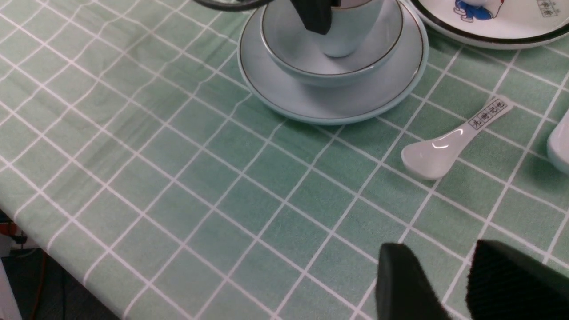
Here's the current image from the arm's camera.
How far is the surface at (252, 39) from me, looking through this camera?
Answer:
41 centimetres
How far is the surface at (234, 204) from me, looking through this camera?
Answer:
35 centimetres
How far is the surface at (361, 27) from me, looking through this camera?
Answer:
34 centimetres
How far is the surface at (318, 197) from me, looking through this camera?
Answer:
35 centimetres
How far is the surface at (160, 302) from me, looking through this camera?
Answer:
32 centimetres
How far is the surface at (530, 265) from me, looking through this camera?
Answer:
10 centimetres
